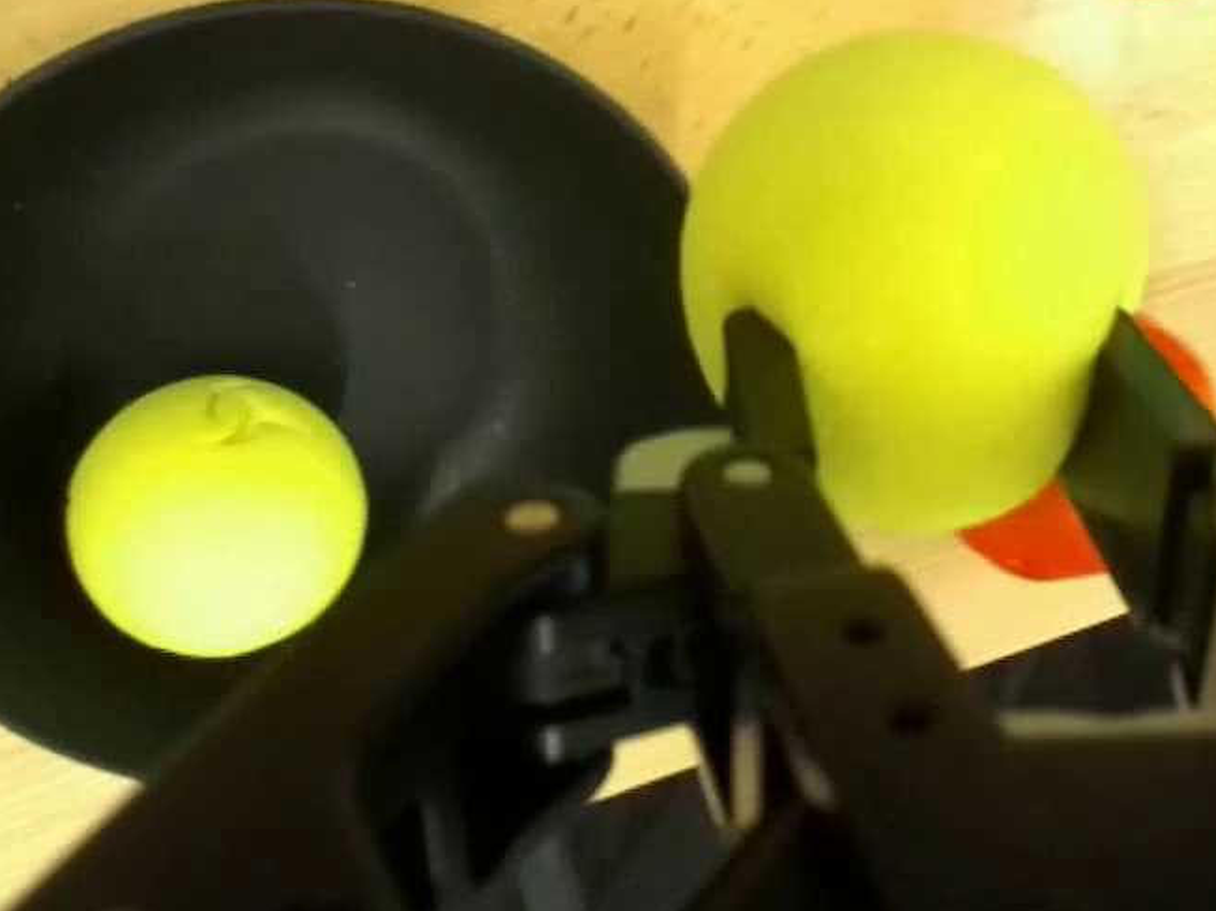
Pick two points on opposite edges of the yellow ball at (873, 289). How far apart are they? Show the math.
Actual size ≈ 5.3 cm
Endpoints: (682, 262), (1114, 325)
Size in pixels = √((1114 − 682)² + (325 − 262)²) = 437 px
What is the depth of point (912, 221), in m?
0.150
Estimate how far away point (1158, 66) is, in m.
0.339
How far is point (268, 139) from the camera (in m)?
0.282
